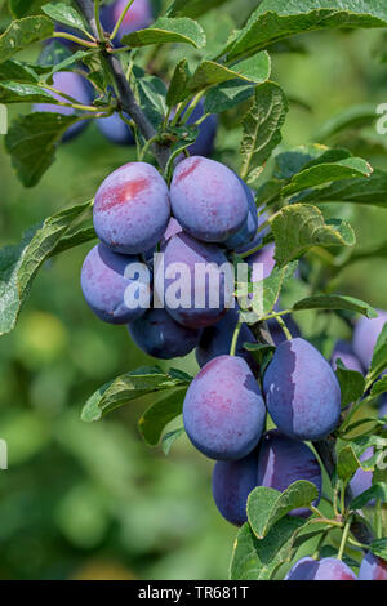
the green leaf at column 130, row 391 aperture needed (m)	0.033
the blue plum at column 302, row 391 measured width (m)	0.033
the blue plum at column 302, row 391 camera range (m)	0.574
